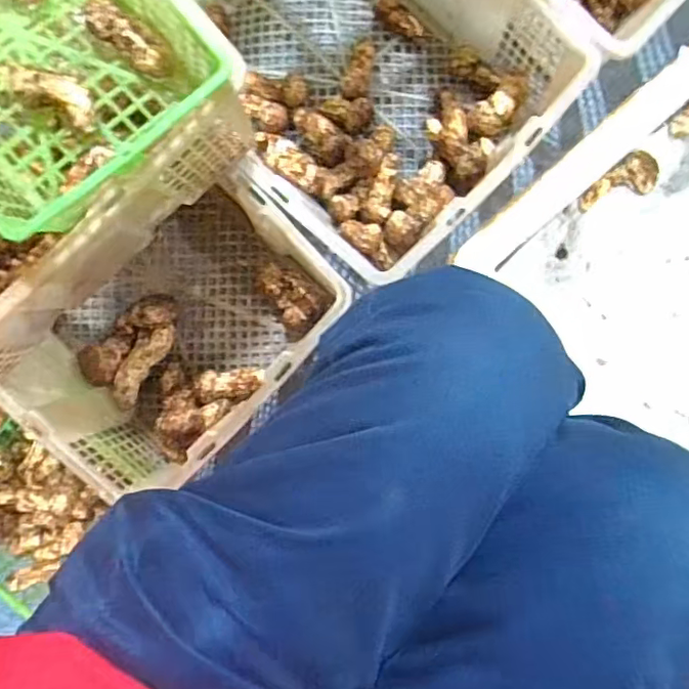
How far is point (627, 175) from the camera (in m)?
0.673
